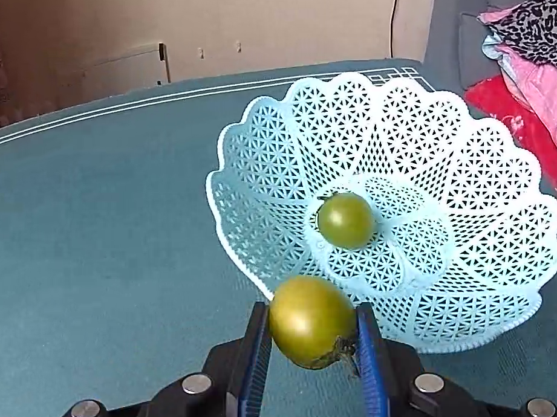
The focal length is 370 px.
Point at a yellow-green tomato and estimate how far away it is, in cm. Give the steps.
Location: (312, 317)
Edge pixels: (285, 355), (333, 285)
Span in pixels = sqrt((333 - 285)^2 + (355 - 285)^2) = 85 px
Actual span ≈ 2.7 cm
Depth = focal length * actual span / span in pixels = 370 * 2.7 / 85 = 11.8 cm
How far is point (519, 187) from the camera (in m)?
0.23
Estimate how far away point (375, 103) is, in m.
0.28
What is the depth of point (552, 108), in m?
1.05
